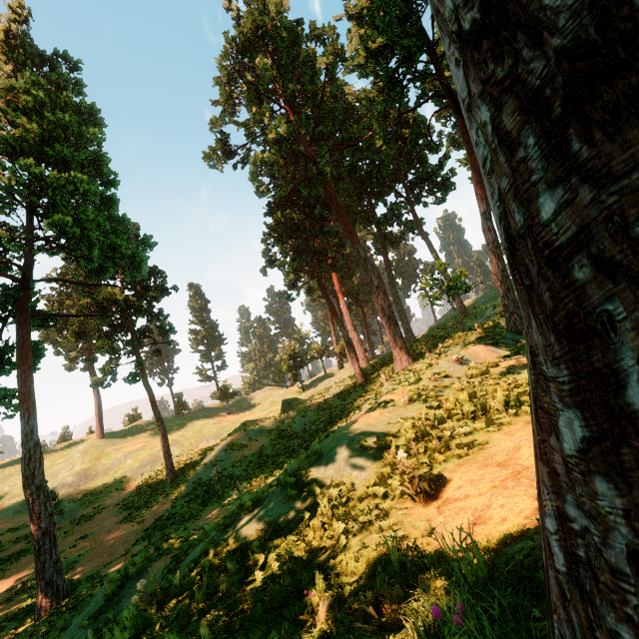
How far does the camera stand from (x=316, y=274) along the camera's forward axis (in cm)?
2705

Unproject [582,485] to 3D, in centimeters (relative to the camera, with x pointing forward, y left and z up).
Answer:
(87, -72, -45)

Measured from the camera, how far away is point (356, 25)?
21.2m

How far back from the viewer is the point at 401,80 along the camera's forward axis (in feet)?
65.4

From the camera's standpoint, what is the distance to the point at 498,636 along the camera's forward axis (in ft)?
5.49

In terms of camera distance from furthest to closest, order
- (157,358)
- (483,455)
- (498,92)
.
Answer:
(157,358)
(483,455)
(498,92)

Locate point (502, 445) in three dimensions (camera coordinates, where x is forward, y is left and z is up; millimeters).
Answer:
(5645, -3237, -2231)

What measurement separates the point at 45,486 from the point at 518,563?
18.0 metres

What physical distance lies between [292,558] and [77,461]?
142ft

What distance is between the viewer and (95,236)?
15438 mm

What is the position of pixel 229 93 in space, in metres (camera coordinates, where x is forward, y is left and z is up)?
(24.67, 6.98, 17.46)

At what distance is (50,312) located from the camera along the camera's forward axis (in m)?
17.8

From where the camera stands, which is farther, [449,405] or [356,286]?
[356,286]

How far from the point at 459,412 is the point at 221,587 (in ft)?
19.3

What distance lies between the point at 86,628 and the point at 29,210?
19.2m

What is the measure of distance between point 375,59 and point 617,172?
21.9 meters

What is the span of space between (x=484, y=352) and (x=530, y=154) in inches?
500

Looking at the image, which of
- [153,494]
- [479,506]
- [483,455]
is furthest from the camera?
[153,494]

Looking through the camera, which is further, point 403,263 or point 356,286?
point 403,263

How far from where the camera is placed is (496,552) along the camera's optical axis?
2.77 meters

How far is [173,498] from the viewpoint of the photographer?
22.2 metres

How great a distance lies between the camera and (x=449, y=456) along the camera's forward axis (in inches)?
238

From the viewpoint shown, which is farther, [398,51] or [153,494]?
[153,494]
